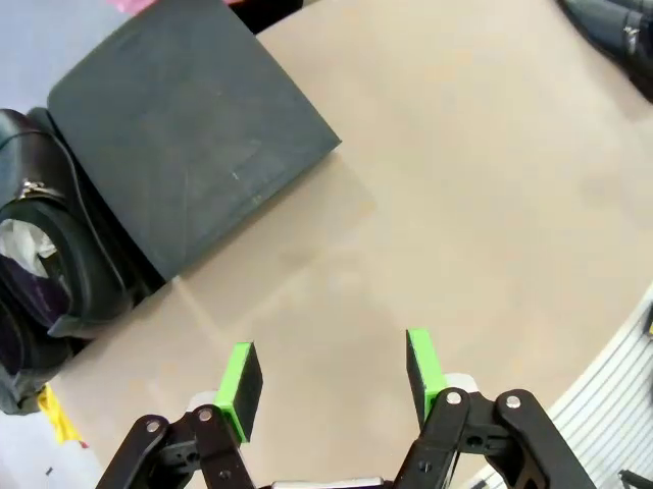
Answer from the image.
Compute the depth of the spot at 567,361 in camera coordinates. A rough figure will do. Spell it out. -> Three hundred seventy-four millimetres.
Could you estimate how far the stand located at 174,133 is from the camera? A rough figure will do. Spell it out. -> Three hundred sixteen millimetres.
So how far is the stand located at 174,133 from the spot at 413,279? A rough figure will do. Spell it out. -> Two hundred eighty-two millimetres.
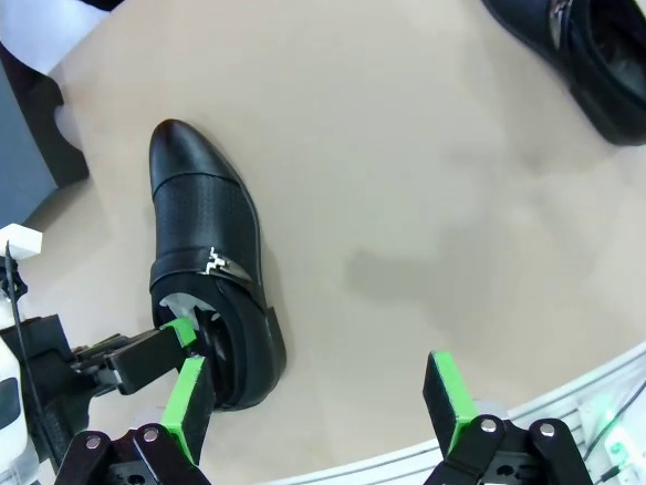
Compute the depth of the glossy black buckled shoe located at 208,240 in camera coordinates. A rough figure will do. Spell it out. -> Three hundred fifteen millimetres.
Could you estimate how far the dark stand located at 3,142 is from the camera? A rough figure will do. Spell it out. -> Three hundred fifty-five millimetres.
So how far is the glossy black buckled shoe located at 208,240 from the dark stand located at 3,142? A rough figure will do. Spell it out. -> Three hundred eight millimetres.
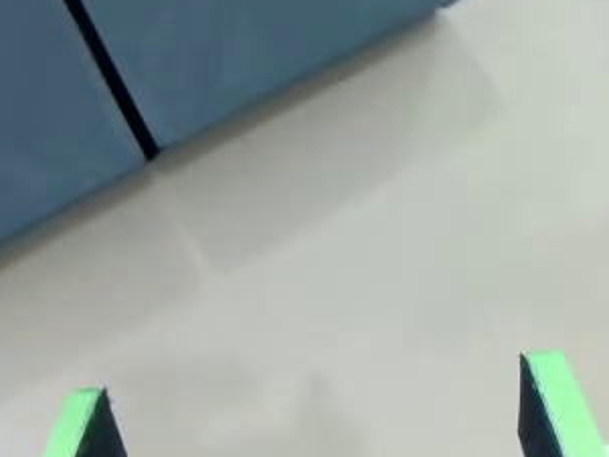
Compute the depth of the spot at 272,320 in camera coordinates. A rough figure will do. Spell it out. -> Four hundred twenty-two millimetres.
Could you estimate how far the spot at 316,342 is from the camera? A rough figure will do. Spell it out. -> Four hundred twenty-one millimetres.
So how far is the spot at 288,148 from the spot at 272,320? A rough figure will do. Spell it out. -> One hundred five millimetres.
